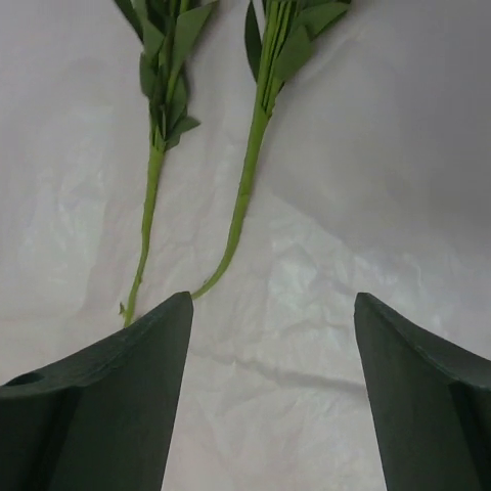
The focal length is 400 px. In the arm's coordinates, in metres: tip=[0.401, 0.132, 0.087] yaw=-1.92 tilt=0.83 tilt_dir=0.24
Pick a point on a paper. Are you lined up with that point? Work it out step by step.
Paper: at (434, 179)
Going straight down, the gripper lands at: (347, 260)
Offset right in the picture ≈ 0.041 m
Offset up in the picture ≈ 0.044 m
Picture right, in the arm's axes = (cos(yaw), sin(yaw)) = (cos(-1.92), sin(-1.92)) = (-0.342, -0.940)
Picture up, in the arm's axes = (-sin(yaw), cos(yaw)) = (0.940, -0.342)
Move = offset right * picture right + offset up * picture up = 0.041 * (-0.342, -0.940) + 0.044 * (0.940, -0.342) = (0.027, -0.054) m
Goal = tip + move = (0.401, 0.132) + (0.027, -0.054) = (0.428, 0.078) m
Distance to move = sqrt(0.027^2 + (-0.054)^2) = 0.060 m
Lined up (within 0.02 m)? 0.060 >= 0.02, so no
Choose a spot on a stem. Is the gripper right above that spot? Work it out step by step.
Stem: at (155, 158)
Going straight down, the gripper lands at: (347, 260)
Offset right in the picture ≈ -0.130 m
Offset up in the picture ≈ 0.055 m
Picture right, in the arm's axes = (cos(yaw), sin(yaw)) = (cos(-1.92), sin(-1.92)) = (-0.342, -0.940)
Picture up, in the arm's axes = (-sin(yaw), cos(yaw)) = (0.940, -0.342)
Move = offset right * picture right + offset up * picture up = -0.130 * (-0.342, -0.940) + 0.055 * (0.940, -0.342) = (0.096, 0.103) m
Goal = tip + move = (0.401, 0.132) + (0.096, 0.103) = (0.497, 0.235) m
Distance to move = sqrt(0.096^2 + 0.103^2) = 0.141 m
Lined up (within 0.02 m)? 0.141 >= 0.02, so no
